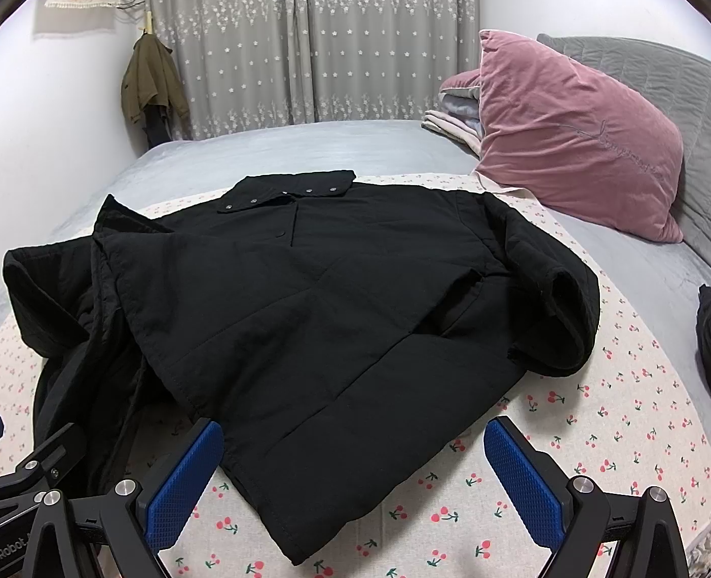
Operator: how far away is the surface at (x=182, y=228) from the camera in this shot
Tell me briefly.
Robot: Close to 492 mm.
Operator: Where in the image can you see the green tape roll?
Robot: The camera can't see the green tape roll from here.
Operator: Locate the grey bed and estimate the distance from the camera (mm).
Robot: (x=303, y=145), 1004 mm
